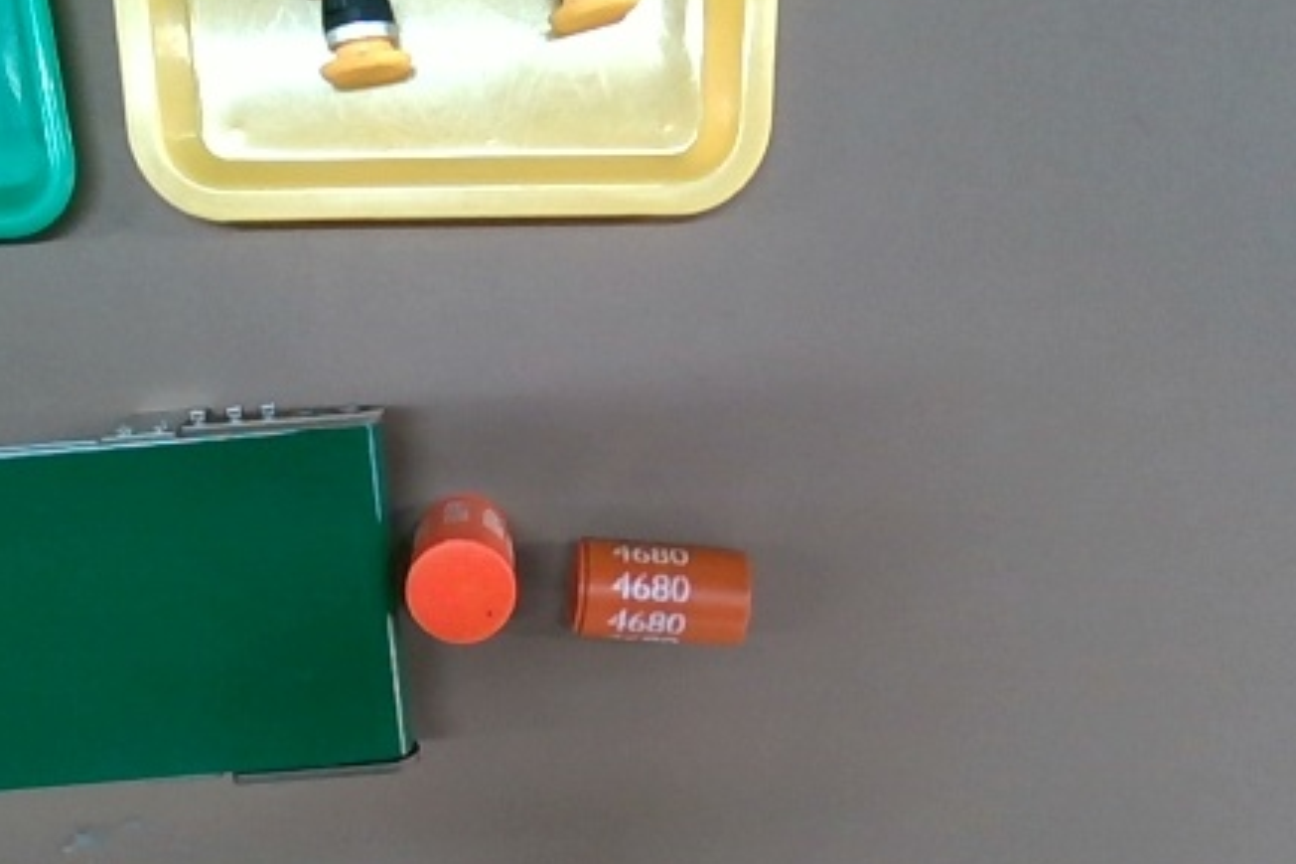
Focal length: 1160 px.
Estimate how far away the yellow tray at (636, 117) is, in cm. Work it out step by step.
Physical size ≈ 26.5 cm
Edges: (120, 40), (773, 40)
Size in pixels = 773 - 120 = 653 px
Distance = focal length * physical size / size in pixels = 1160 * 26.5 / 653 = 47.1 cm
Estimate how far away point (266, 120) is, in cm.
49.6
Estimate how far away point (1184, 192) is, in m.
0.517
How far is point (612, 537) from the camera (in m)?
0.559
